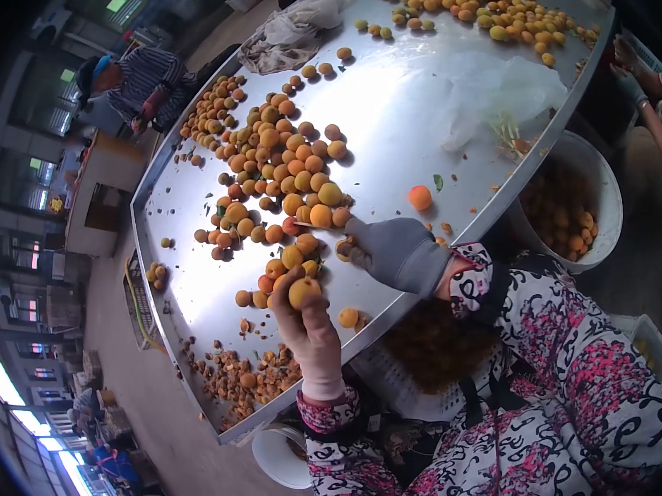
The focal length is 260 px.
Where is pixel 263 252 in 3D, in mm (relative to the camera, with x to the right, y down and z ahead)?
(-150, 9, 548)

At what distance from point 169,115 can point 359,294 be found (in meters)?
1.246

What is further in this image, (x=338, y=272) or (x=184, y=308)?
(x=184, y=308)

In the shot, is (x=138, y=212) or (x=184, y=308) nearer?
(x=184, y=308)

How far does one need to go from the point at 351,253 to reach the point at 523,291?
197mm

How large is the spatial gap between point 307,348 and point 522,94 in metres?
0.562

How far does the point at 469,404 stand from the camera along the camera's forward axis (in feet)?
1.188

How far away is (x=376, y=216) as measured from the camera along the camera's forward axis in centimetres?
44.0

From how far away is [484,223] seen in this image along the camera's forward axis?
0.320 meters

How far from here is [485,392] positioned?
399 millimetres

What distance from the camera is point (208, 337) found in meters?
0.598

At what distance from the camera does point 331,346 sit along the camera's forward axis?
0.261 meters

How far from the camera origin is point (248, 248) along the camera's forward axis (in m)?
0.572

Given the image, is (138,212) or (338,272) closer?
(338,272)

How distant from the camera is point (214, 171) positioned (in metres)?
0.697

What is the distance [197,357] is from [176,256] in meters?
0.325

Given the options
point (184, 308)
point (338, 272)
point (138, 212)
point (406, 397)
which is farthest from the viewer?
point (138, 212)

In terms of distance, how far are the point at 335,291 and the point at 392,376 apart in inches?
12.56

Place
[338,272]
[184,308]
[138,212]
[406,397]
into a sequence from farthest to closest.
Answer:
[138,212], [184,308], [406,397], [338,272]

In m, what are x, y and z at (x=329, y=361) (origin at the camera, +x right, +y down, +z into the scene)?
(-0.002, 0.124, 0.259)

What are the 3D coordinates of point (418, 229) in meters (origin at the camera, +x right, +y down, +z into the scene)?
(0.099, -0.021, 0.275)

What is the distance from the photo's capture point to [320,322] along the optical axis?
25.0 cm

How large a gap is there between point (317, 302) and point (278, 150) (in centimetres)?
41.5
